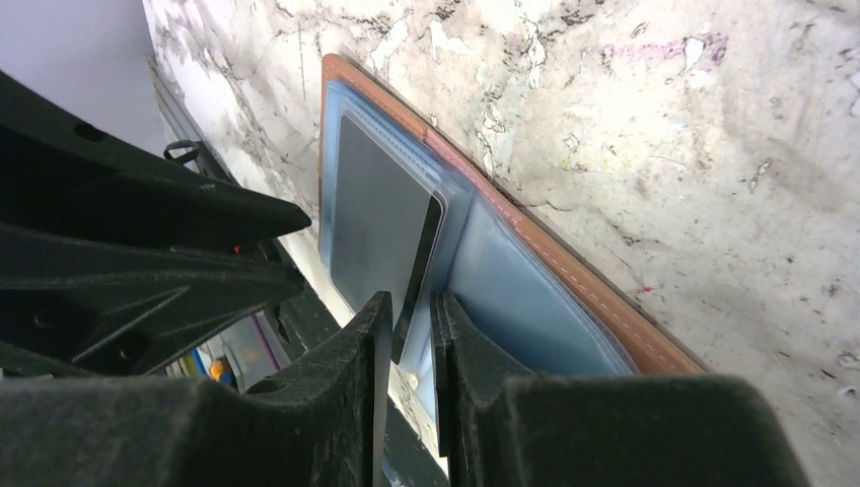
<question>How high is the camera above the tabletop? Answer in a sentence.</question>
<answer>The camera is at 83 millimeters.</answer>
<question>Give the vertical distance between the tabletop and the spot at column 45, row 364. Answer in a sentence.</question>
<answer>It's 118 millimeters up.</answer>
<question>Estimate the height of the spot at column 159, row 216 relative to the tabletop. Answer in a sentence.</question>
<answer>It's 71 millimeters up.</answer>
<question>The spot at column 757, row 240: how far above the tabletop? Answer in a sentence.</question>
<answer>It's 0 millimeters up.</answer>
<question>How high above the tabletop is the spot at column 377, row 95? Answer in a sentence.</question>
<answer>It's 0 millimeters up.</answer>
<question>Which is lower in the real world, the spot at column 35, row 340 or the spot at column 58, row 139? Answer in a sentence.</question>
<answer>The spot at column 58, row 139 is lower.</answer>
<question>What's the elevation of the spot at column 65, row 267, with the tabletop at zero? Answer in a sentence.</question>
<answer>It's 100 millimeters up.</answer>
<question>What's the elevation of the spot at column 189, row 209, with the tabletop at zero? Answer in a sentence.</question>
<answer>It's 62 millimeters up.</answer>
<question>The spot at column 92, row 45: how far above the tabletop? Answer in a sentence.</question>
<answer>Its height is 53 millimeters.</answer>
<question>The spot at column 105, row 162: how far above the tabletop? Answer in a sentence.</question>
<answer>It's 81 millimeters up.</answer>
